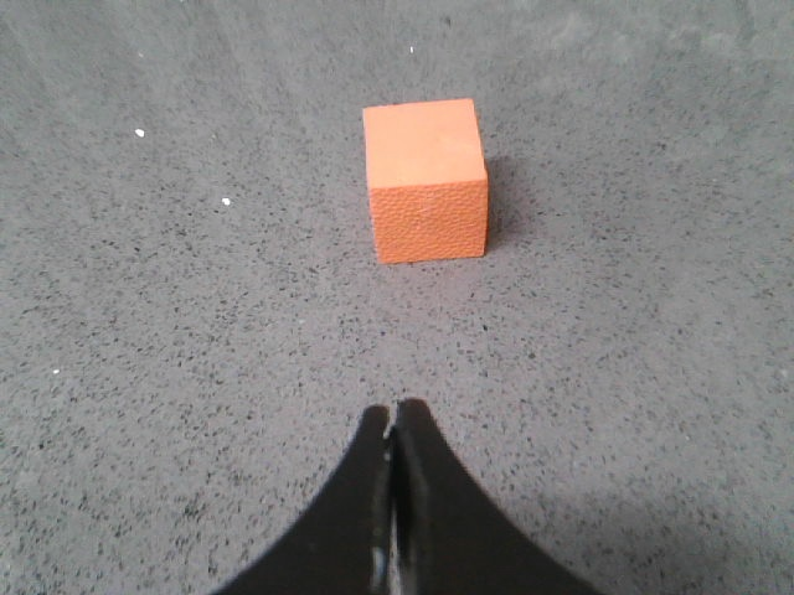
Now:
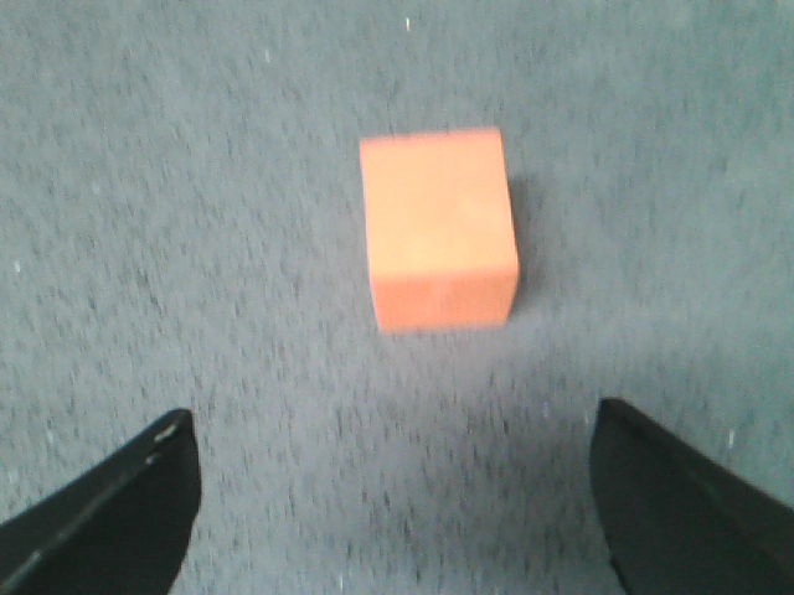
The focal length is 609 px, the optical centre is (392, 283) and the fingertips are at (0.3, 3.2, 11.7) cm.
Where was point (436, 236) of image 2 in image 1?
[421, 159]
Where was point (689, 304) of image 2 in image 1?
[639, 238]
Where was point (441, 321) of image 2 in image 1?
[429, 249]
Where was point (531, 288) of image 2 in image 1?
[505, 231]
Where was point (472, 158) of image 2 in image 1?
[450, 113]
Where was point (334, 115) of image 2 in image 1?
[344, 124]
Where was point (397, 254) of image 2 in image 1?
[390, 173]
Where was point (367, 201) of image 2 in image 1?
[367, 141]
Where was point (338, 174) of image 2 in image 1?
[346, 160]
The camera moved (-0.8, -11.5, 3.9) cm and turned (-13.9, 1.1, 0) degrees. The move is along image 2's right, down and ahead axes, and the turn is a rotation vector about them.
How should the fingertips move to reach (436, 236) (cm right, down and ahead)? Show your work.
Match in image 1: (421, 159)
Lens distortion: small
With the camera's turn undone = (421, 159) rotated by (13.9, -1.1, 0) degrees = (411, -6)
Disparity in y = -6 - 236 = -242 px
Pixels from centre = -6 - 283 = -289 px
Depth = (focal length * move down - pixels from centre * move ahead) / disparity = (609 * (-11.5) - (-289) * 3.9) / (-242) = (-7003.5 - (-1127.1)) / (-242) = -5876.4 / (-242) = 24.3 cm
Right of the camera = (x - centre x) * depth / focal length = (436 - 392) * 24.3 / 609 = 1.8 cm
Down from the camera = (y - centre y) * depth / focal length = (236 - 283) * 24.3 / 609 = -1.9 cm
Offset = (right, down, depth) - fingertips = (1.8, -1.9, 24.3) - (0.3, 3.2, 11.7) = (1.5, -5.1, 12.6) cm
Between the fingers? no
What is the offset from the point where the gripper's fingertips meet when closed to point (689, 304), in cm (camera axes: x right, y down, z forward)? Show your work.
Match in image 1: (639, 238)
Lens distortion: small
With the camera's turn undone = (639, 238) rotated by (13.9, -1.1, 0) degrees = (637, 85)
Disparity in y = 85 - 304 = -219 px
Pixels from centre = 85 - 283 = -198 px
Depth = (focal length * move down - pixels from centre * move ahead) / disparity = (609 * (-11.5) - (-198) * 3.9) / (-219) = (-7003.5 - (-772.2)) / (-219) = -6231.3 / (-219) = 28.5 cm
Right of the camera ~ 13.7 cm
Down from the camera ~ 1.0 cm
Offset = (right, down, depth) - fingertips = (13.7, 1.0, 28.5) - (0.3, 3.2, 11.7) = (13.4, -2.2, 16.8) cm
Between the fingers? no
